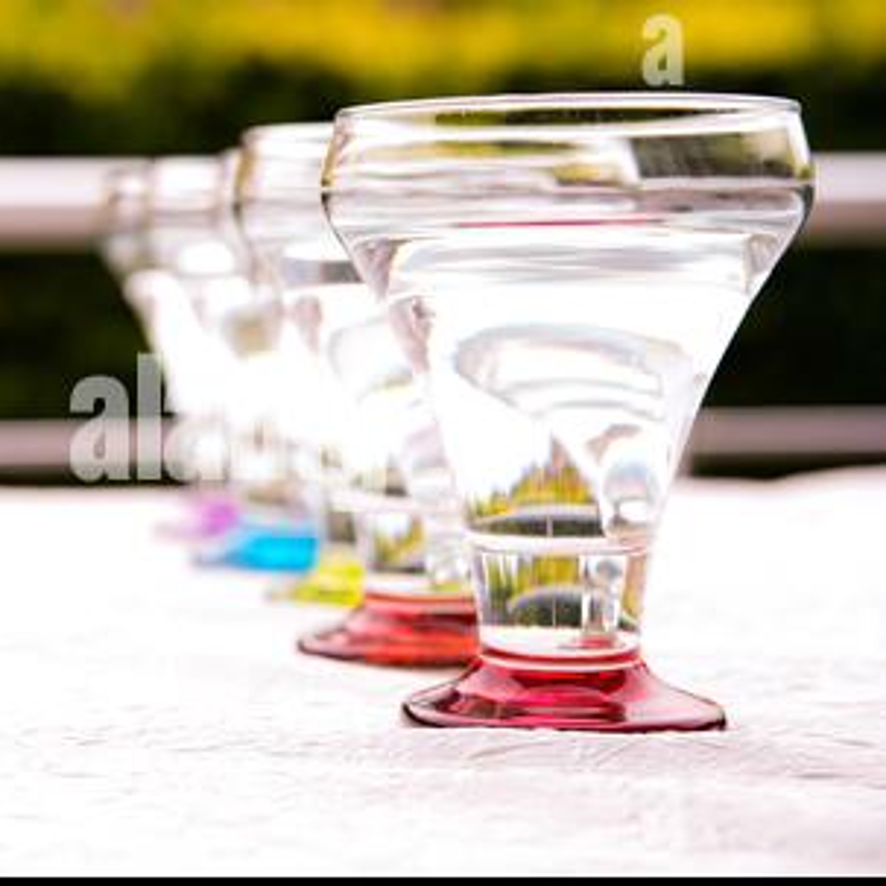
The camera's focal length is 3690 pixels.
How far does the glass rim at [586, 103] lie from the point of view of this shot? Answer in a sentence.
Answer:
The distance between the camera and the glass rim at [586, 103] comes out to 75.8 centimeters.
Could you estimate how far the surface at [621, 706] is from the camera? Use a full sentence.
Answer:
The photo places the surface at [621, 706] at a depth of 80.1 centimeters.
If you stretched a string from the glass rim at [586, 103] straight to the glass foot at [562, 700], how long would it be? Use a full sentence.
Answer:
A straight line from the glass rim at [586, 103] to the glass foot at [562, 700] would be 13.5 centimeters long.
Along the camera's depth axis, how much farther is the surface at [200, 492] than the glass foot at [562, 700]? Use a full sentence.
Answer:
The depth gap between the glass foot at [562, 700] and the farther surface at [200, 492] is 48.7 centimeters.
Need depth of the surface at [606, 355] from the camera. Use a full sentence.
Answer:
The estimated depth of the surface at [606, 355] from the camera is 76.8 centimeters.
